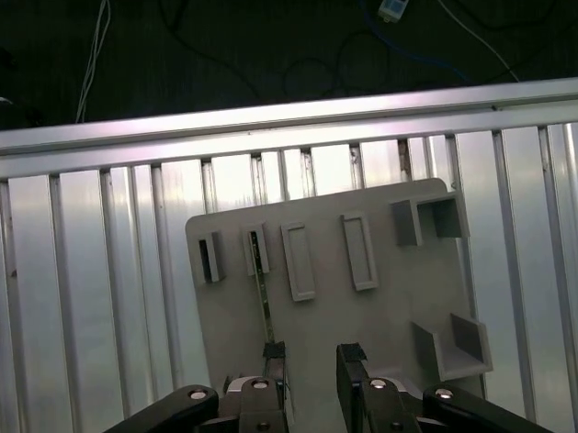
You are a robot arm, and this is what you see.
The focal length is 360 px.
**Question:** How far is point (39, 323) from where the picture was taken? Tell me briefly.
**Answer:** I'd estimate 27.9 cm.

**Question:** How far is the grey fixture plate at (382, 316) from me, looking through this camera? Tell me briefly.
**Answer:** I'd estimate 28.2 cm.

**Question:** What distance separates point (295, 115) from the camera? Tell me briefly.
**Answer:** Around 29.3 cm.

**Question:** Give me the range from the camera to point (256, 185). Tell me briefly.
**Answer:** I'd estimate 29.3 cm.

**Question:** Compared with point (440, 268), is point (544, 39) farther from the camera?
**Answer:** yes

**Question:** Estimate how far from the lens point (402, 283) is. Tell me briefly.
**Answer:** Roughly 28.4 cm from the viewpoint.

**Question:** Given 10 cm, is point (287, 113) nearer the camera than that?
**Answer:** no

